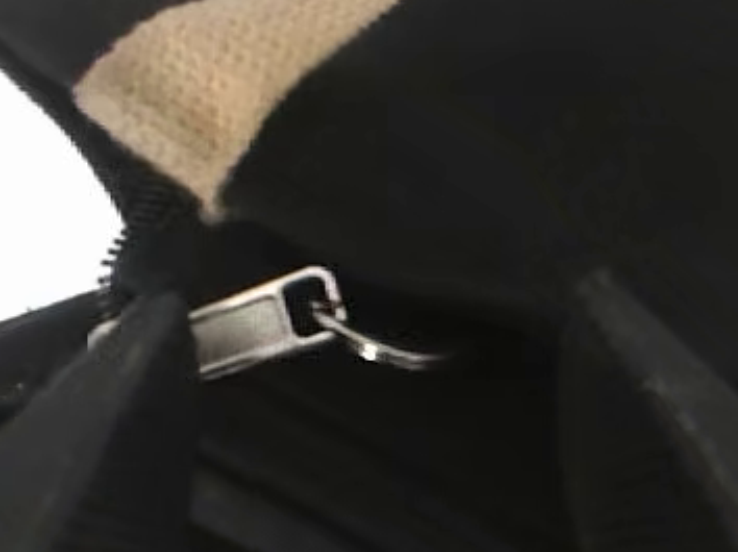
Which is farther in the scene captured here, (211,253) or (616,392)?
(211,253)

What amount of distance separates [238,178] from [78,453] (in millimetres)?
36

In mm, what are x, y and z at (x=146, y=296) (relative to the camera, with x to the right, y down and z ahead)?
(-25, 2, 117)

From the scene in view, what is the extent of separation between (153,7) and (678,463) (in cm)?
8.1

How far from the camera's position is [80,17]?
12.0 cm

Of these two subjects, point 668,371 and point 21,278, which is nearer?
point 668,371

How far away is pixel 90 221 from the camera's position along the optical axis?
36.7 centimetres

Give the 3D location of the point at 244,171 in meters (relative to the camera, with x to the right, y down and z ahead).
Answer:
(-0.013, -0.011, 0.111)

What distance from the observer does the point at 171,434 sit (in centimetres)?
11.0

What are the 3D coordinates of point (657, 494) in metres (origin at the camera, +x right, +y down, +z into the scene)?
(0.025, 0.019, 0.091)

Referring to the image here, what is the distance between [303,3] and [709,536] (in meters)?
0.074

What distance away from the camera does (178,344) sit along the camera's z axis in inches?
4.35

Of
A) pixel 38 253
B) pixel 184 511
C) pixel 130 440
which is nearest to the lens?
pixel 130 440

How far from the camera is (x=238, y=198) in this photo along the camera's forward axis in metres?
0.112

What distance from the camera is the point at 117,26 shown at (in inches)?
4.67

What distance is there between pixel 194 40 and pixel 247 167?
0.053ft

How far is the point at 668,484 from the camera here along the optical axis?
8.8cm

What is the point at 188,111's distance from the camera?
110mm

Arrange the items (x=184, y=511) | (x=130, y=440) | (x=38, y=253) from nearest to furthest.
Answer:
(x=130, y=440) < (x=184, y=511) < (x=38, y=253)

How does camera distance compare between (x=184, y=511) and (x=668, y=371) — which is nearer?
(x=668, y=371)

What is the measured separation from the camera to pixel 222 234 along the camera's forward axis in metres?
0.121
